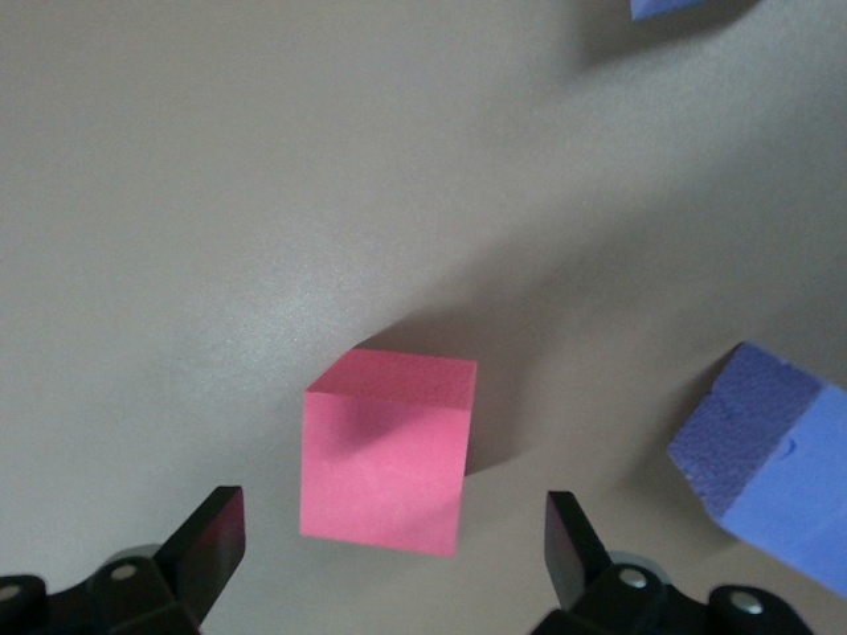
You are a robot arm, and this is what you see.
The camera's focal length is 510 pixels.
Does dragging the purple block at (x=760, y=450) leftward take it away from the middle of the image?
No.

For a viewer looking at a mirror reflection of this photo, which item sits on the right-hand side, the purple block at (x=760, y=450) or the red foam cube at (x=387, y=416)?
The red foam cube.

